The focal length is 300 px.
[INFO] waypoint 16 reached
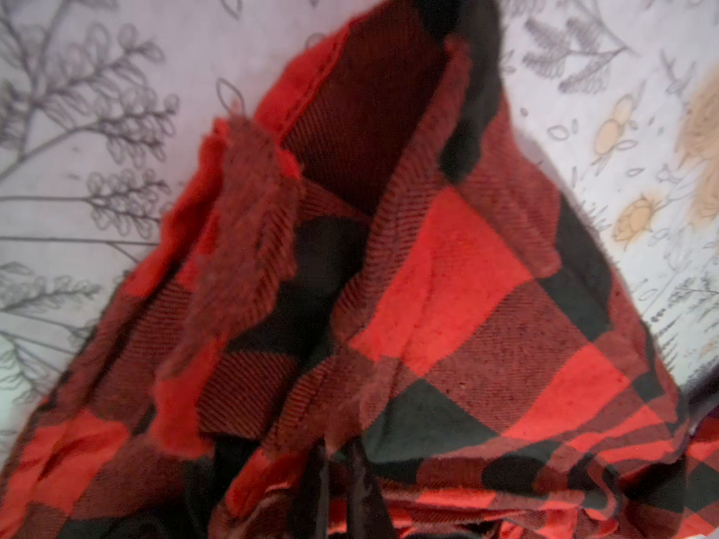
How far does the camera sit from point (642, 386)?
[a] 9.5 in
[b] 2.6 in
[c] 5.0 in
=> c
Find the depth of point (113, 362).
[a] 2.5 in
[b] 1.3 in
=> a
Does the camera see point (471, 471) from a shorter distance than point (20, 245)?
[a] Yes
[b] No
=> b
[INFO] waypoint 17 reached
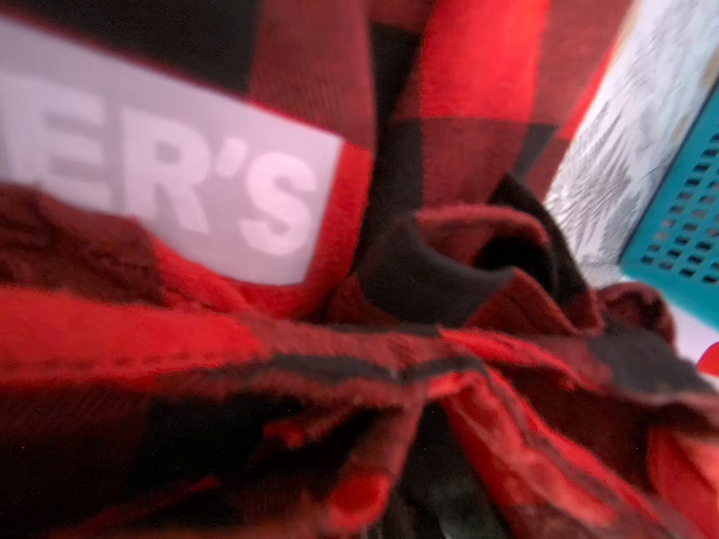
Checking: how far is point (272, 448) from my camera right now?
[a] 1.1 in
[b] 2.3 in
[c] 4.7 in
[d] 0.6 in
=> b
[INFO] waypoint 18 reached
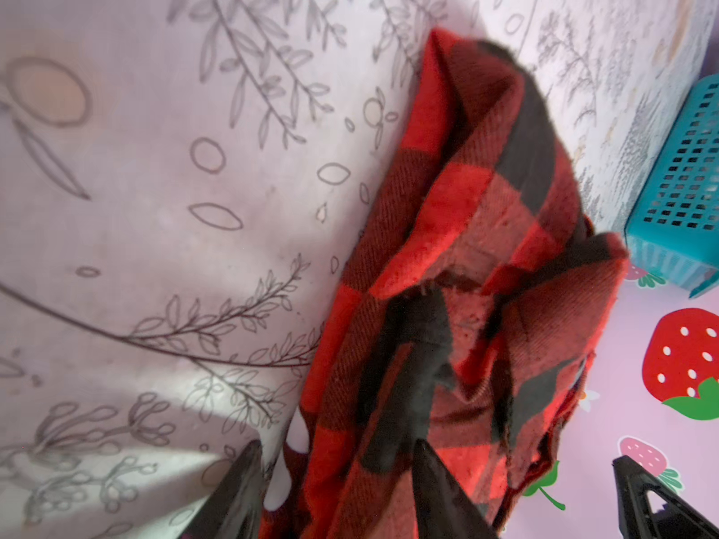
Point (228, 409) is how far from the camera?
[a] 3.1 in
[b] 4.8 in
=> a
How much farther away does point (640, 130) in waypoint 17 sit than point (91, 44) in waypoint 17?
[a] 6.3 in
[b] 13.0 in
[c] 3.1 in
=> a
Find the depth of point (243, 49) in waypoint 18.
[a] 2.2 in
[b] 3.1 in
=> a
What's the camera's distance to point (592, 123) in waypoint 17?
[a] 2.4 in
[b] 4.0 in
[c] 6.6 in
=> c
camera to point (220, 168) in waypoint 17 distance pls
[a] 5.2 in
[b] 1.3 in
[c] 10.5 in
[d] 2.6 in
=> d
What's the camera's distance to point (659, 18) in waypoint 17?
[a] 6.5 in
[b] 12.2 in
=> a
